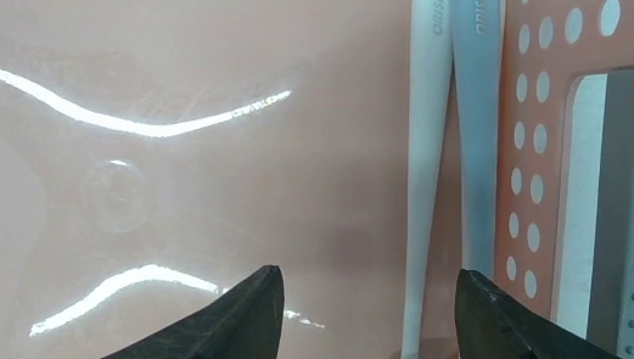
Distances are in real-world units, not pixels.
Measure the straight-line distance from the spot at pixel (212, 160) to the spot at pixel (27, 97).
0.063 metres
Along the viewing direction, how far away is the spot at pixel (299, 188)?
0.188 metres
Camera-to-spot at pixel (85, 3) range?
0.182 metres
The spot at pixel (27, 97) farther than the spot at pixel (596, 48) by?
0.071 metres
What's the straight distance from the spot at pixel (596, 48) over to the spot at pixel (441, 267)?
0.096 metres
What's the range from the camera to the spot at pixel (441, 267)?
0.187 metres
